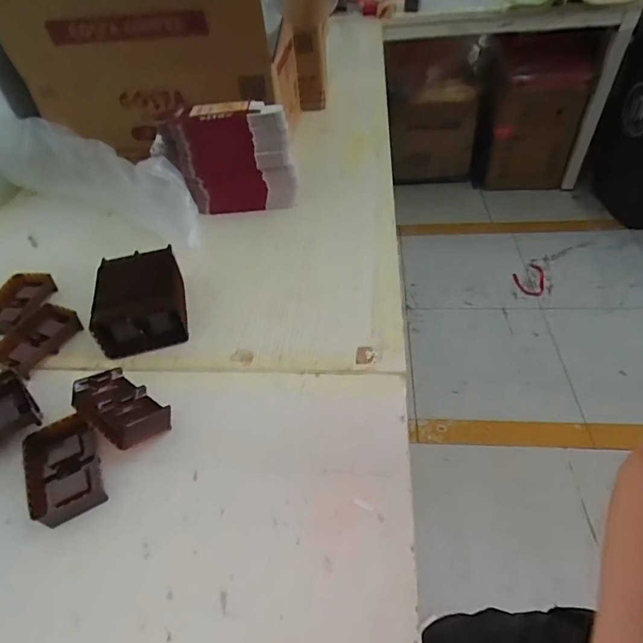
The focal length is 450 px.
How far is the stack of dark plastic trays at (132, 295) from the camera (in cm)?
55.3
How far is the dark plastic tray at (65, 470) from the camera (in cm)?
41.7
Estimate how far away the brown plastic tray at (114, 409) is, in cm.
45.2
